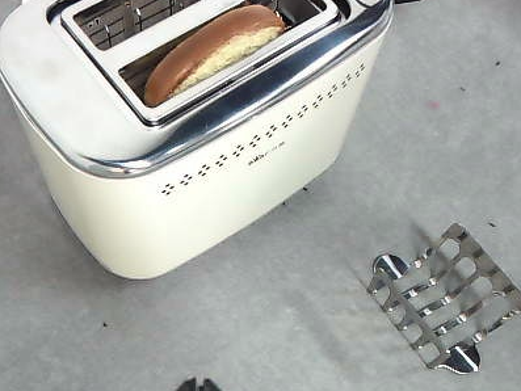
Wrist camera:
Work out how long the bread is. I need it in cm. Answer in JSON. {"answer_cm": 9.7}
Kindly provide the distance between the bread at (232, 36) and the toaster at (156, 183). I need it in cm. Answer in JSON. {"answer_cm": 10.4}
